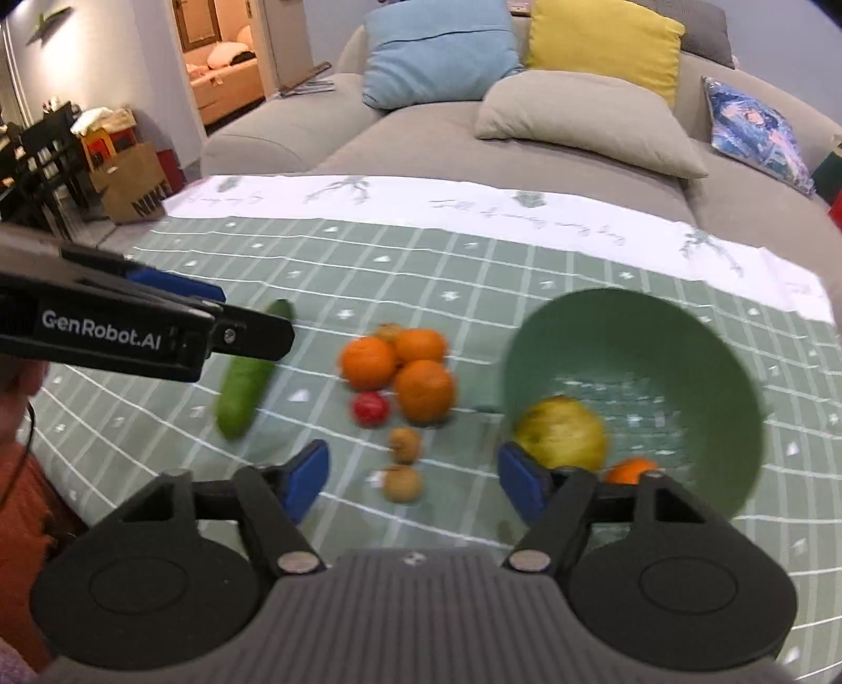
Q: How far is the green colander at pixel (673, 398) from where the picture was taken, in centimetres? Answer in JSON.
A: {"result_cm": 28.1}
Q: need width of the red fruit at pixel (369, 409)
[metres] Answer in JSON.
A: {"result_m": 0.029}
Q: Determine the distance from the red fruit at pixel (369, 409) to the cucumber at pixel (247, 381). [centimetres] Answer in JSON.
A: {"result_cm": 10.9}
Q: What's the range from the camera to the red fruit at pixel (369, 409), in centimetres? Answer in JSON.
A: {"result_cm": 29.7}
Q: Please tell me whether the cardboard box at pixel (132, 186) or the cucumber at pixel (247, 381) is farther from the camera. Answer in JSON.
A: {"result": "cardboard box"}
